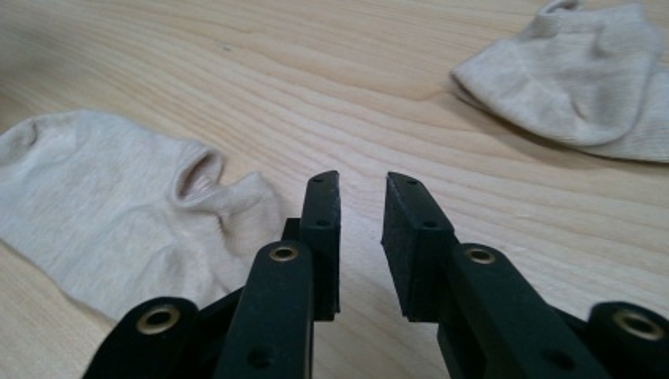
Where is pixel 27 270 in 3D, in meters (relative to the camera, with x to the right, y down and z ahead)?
(-0.131, 0.035, 0.146)

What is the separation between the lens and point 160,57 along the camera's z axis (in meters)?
0.22

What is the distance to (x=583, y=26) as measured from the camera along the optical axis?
0.16 meters

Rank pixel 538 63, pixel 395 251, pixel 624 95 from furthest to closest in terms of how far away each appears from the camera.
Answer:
pixel 538 63 → pixel 624 95 → pixel 395 251

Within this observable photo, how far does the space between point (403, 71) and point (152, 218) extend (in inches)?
5.82

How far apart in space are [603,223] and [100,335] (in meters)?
0.20

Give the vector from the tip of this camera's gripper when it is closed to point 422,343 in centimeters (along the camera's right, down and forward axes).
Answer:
(2.1, 4.5, 0.2)

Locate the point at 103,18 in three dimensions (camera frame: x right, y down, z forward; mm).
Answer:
(-176, -130, 259)

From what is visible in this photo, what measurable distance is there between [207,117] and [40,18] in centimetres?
20.8

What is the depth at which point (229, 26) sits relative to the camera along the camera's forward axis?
23.4cm

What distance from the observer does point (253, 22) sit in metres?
0.23

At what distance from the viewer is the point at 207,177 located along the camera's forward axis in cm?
16.3

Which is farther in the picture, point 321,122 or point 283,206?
point 321,122

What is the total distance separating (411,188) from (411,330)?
0.06 m

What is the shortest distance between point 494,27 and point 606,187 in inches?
4.58

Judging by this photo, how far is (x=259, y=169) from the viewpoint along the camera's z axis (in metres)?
0.16

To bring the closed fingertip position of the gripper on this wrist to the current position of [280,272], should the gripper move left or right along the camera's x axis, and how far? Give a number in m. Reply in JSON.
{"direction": "left", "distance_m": 0.019}

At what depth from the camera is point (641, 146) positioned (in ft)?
0.47

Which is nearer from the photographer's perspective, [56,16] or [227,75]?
[227,75]

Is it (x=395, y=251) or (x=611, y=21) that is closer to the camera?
(x=395, y=251)

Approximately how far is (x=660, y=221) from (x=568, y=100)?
59mm

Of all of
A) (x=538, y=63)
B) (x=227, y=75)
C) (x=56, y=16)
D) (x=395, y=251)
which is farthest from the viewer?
(x=56, y=16)

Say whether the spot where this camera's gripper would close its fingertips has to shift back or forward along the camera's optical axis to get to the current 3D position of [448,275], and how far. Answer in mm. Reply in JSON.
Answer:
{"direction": "back", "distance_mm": 41}

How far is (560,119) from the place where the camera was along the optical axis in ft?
0.49

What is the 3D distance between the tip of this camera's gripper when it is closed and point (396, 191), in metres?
0.02

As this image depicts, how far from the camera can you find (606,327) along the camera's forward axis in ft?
0.18

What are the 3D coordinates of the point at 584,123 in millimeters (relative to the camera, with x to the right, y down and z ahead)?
(108, -28, 147)
